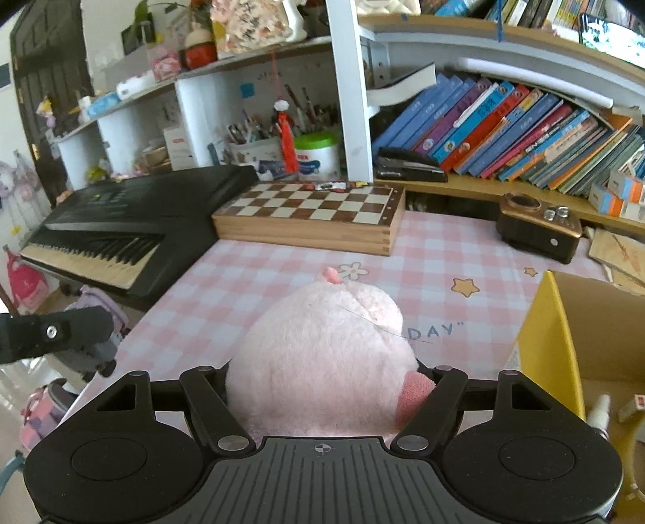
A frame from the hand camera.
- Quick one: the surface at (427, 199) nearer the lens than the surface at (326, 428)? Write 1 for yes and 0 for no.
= 0
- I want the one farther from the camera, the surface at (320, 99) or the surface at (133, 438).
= surface at (320, 99)
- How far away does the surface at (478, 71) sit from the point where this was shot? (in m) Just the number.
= 0.377
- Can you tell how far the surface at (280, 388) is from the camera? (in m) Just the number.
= 0.078
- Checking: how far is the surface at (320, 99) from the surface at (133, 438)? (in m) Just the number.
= 0.783
